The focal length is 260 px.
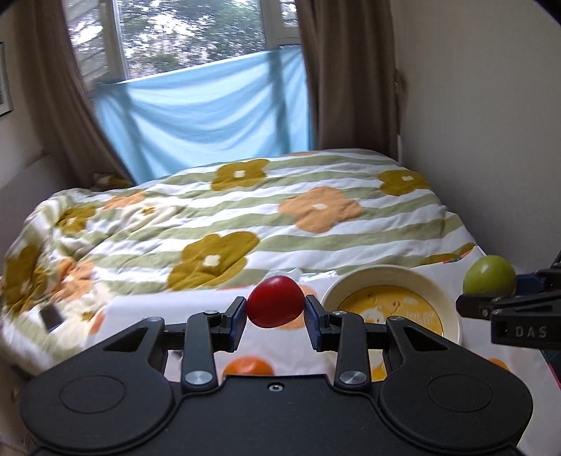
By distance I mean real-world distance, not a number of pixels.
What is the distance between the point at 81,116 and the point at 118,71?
353mm

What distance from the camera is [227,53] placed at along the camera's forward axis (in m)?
1.18

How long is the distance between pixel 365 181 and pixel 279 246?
19.85 inches

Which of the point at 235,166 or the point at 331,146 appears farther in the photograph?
the point at 331,146

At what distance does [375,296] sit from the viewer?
1.189 ft

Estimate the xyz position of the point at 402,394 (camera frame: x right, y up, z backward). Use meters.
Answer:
(0.031, -0.037, -0.052)

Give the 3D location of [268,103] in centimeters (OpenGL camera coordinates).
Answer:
(-4.5, 81.4, -137.6)

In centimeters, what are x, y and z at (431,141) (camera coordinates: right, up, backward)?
(73.3, 48.0, -101.7)

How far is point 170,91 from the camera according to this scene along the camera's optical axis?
1.25 metres

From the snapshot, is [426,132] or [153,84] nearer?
[426,132]

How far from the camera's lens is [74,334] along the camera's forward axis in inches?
21.93

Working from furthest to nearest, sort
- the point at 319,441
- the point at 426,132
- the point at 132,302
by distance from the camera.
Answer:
the point at 426,132, the point at 132,302, the point at 319,441

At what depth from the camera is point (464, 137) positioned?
780mm

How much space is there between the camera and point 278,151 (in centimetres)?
155.5

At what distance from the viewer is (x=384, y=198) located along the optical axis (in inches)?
35.54

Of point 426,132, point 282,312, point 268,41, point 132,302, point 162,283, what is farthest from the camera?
point 268,41

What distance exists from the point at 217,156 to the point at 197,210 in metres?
0.66

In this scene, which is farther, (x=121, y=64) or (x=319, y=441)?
(x=121, y=64)

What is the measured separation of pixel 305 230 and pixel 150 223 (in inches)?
24.16

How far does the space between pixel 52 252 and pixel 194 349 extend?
3.640 feet

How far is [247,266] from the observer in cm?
69.8

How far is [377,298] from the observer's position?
1.179 ft

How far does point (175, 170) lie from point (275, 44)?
987 mm
